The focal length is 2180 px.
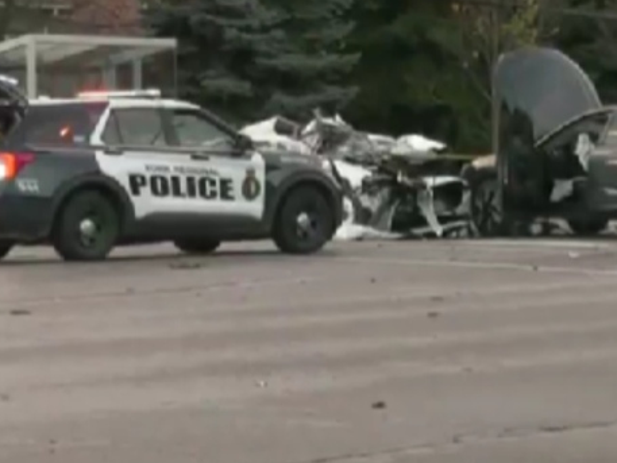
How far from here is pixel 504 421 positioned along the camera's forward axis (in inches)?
428

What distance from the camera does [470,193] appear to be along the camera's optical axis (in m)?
26.6

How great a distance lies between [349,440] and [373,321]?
556 centimetres

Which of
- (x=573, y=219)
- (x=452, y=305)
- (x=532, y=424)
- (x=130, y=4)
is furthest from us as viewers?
(x=130, y=4)

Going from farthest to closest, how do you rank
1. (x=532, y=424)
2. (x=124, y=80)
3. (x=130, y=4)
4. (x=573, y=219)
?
1. (x=130, y=4)
2. (x=124, y=80)
3. (x=573, y=219)
4. (x=532, y=424)

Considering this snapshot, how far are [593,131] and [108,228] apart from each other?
22.8 feet

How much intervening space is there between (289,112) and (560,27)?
9.50m

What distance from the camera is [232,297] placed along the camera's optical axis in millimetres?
17736

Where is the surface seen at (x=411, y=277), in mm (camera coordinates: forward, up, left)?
(19695, -416, -929)

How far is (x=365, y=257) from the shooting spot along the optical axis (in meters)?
22.3

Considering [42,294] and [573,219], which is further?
[573,219]

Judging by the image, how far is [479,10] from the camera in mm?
45876

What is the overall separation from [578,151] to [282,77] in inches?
712

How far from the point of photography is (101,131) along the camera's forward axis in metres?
20.9

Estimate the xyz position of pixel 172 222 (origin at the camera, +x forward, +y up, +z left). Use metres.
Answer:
(21.30, 0.09, 1.33)

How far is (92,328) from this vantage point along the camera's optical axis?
15293 millimetres

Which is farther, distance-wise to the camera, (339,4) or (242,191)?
(339,4)

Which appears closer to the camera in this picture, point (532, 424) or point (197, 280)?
point (532, 424)

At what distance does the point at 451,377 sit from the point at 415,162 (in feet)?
46.3

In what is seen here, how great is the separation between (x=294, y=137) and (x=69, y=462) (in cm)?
2017

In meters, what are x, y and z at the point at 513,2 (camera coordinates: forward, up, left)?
(45.26, 4.79, -4.28)

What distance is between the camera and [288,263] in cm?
2119

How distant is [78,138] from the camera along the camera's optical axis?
20.8 m
